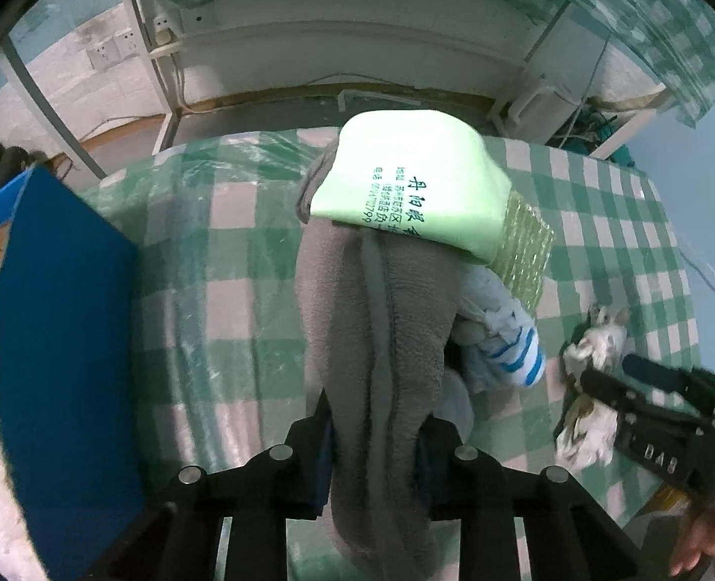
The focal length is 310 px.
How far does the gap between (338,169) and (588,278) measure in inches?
9.95

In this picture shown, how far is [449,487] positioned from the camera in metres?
0.062

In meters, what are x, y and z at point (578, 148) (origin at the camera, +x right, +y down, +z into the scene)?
(0.615, -0.419, 0.632)

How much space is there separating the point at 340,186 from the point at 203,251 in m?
0.100

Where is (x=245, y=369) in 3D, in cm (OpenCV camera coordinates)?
(-6.3, 4.3, 15.8)

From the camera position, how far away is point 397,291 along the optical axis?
11.1 cm

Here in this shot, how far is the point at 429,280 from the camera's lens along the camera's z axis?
112 millimetres

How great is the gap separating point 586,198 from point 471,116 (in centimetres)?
64.3

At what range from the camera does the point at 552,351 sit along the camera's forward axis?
209mm

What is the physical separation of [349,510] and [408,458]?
2.8 cm

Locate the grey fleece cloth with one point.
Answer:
(372, 338)

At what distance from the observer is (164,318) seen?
0.528 ft

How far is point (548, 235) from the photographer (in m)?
0.220

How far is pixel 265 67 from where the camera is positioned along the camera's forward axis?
576 mm

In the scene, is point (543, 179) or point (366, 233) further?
point (543, 179)

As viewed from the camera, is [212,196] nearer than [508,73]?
Yes

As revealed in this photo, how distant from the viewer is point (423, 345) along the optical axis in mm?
105
